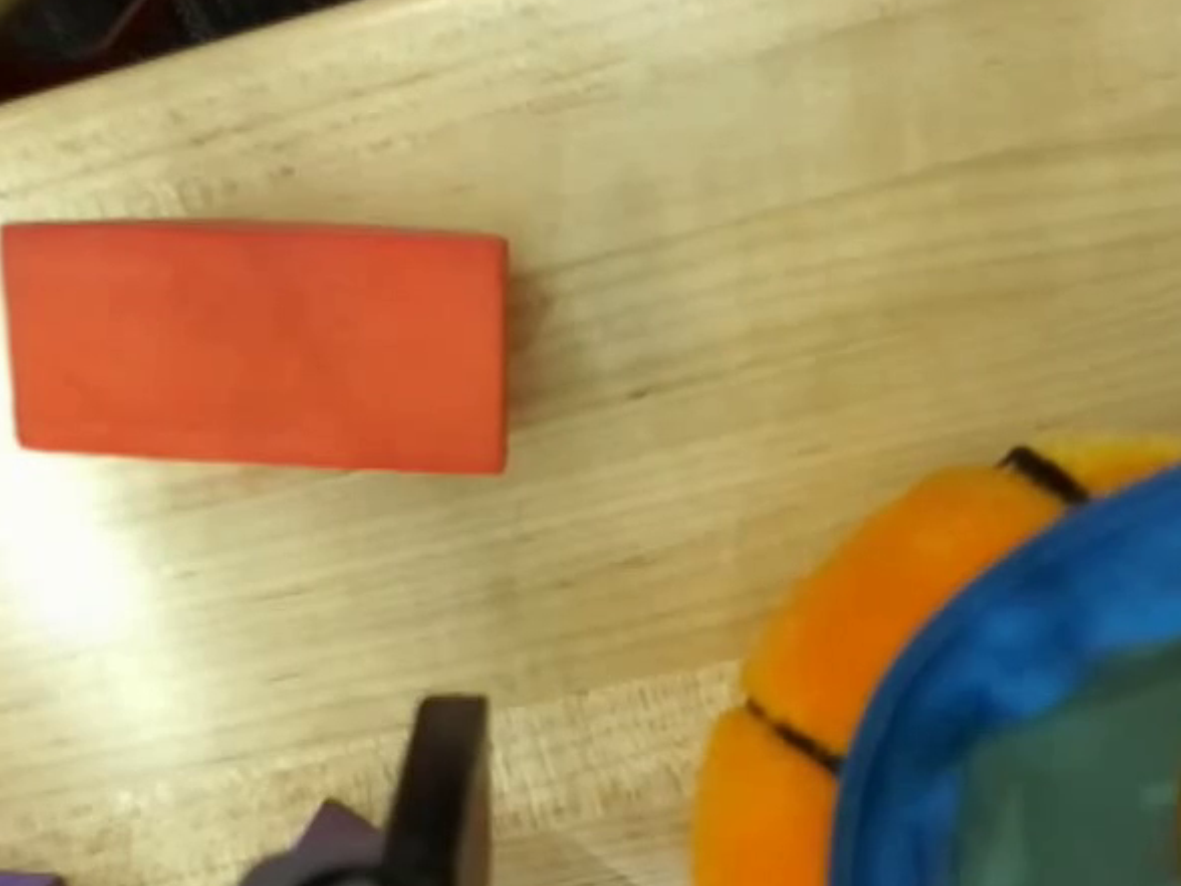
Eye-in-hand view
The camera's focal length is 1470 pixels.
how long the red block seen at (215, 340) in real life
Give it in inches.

3.1 in.

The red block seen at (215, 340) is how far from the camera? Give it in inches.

Somewhere near 9.1 in.

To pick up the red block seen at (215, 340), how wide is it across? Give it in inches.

I'd put it at 1.4 in.

